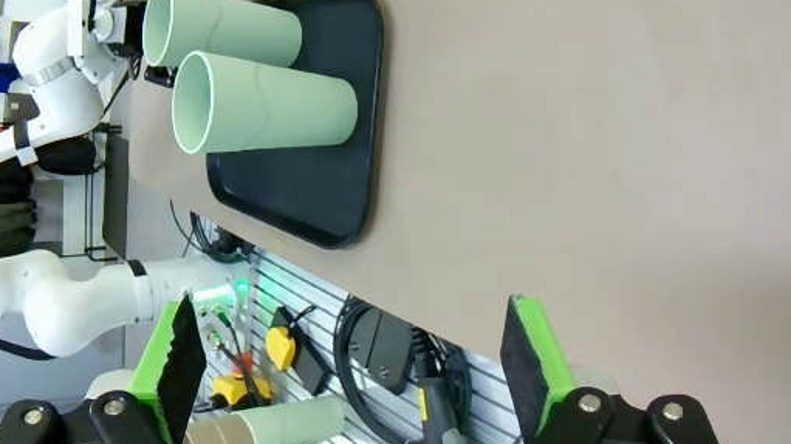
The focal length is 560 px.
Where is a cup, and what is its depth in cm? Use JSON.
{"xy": [234, 104], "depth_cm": 44.2}
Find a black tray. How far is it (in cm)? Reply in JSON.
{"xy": [310, 192], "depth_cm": 59.8}
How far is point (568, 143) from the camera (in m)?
0.364
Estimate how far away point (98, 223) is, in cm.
426.3
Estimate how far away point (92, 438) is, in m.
0.094
